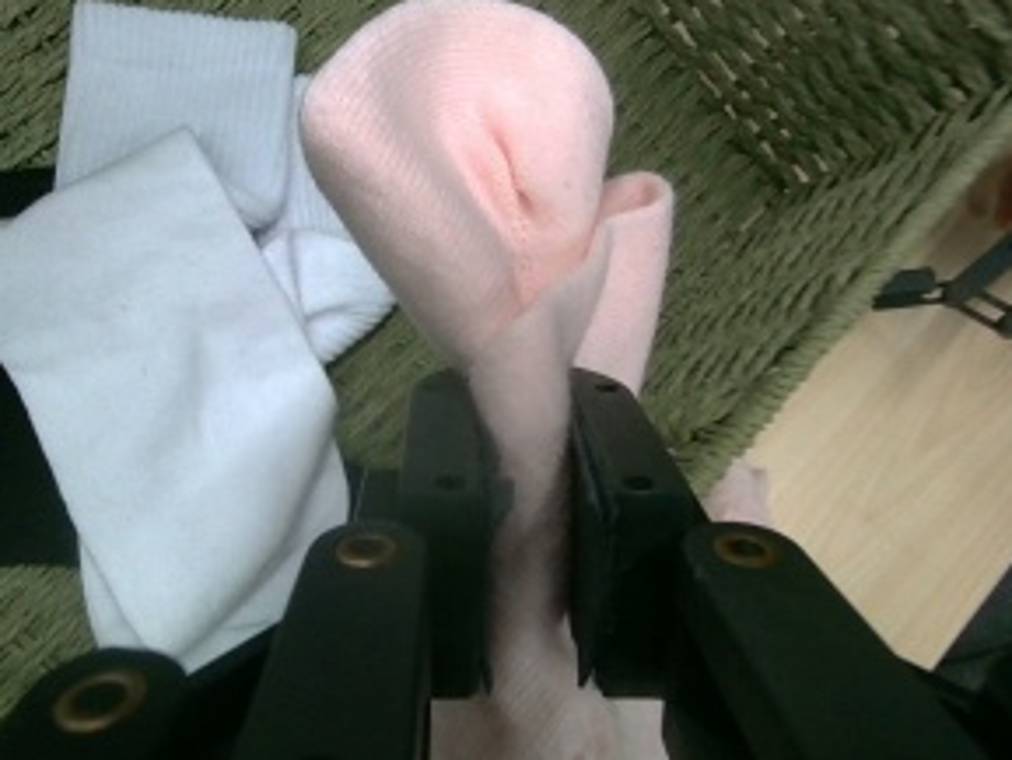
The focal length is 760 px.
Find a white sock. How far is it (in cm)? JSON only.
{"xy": [113, 288], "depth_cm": 21.7}
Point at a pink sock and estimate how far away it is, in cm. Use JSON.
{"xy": [460, 99], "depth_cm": 9.0}
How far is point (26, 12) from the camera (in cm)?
24.2
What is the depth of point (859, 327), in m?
0.324
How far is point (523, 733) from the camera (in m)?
0.098
